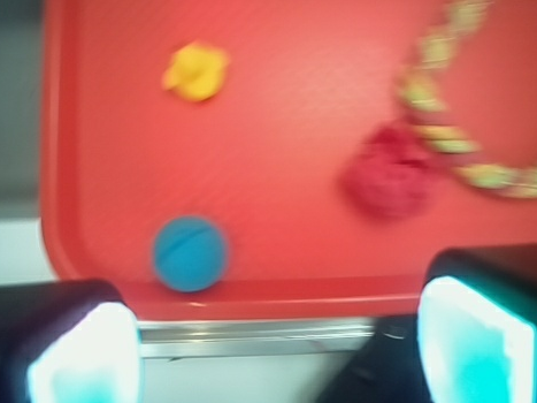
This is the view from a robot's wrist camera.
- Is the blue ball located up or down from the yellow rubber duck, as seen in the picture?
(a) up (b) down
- b
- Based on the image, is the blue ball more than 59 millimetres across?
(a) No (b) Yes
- a
